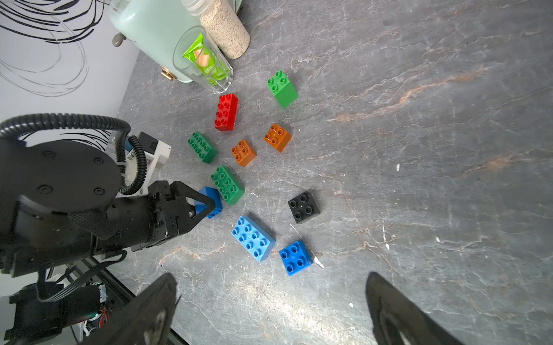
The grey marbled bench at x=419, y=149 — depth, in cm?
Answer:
About 23.3 cm
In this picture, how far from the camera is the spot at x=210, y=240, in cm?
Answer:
About 34.3 cm
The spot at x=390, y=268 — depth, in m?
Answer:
About 0.221 m
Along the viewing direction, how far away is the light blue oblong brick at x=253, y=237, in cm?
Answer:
About 28.4 cm
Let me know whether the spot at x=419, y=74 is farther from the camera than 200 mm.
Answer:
Yes
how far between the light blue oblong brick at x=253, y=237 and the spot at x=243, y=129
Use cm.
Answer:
About 18.7 cm
